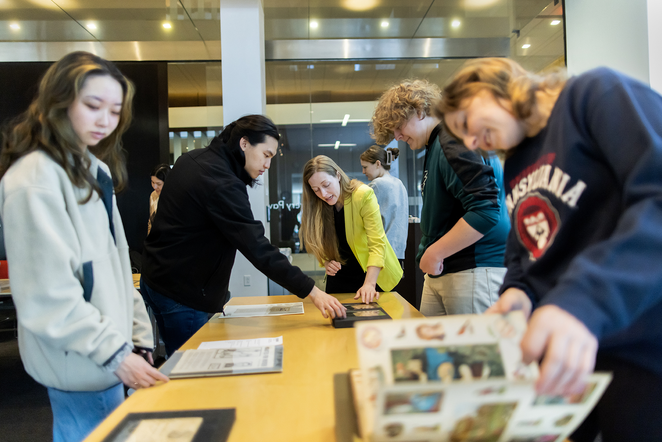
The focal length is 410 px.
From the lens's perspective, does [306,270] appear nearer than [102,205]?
No

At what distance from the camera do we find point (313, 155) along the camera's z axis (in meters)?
4.88

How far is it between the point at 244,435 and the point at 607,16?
393 centimetres

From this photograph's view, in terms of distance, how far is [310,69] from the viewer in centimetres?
486

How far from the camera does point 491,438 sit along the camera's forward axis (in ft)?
1.71

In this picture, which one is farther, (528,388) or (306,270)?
(306,270)

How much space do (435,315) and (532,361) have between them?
3.98 feet

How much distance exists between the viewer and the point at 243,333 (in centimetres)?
152

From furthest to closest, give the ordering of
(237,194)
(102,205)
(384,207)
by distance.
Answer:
(384,207) → (237,194) → (102,205)

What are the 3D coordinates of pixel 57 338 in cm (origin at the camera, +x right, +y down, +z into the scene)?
(-57, 25, 87)

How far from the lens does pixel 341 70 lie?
4.91 meters

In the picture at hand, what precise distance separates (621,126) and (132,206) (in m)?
5.37

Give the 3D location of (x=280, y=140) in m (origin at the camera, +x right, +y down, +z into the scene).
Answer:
(-0.58, -0.93, 4.80)

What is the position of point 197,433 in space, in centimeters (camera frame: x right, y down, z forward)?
(-24, 39, 75)

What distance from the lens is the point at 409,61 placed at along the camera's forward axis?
4.92 meters

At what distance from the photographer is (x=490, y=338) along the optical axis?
564 millimetres

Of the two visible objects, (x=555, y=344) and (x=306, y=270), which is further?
(x=306, y=270)

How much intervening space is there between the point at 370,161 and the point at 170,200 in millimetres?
2260

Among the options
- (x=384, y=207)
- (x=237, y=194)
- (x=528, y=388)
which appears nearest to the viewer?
(x=528, y=388)

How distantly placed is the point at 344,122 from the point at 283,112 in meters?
0.74

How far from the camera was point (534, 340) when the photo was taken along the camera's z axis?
51 centimetres

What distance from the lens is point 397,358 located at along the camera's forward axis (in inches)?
22.6

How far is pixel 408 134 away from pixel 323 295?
74cm
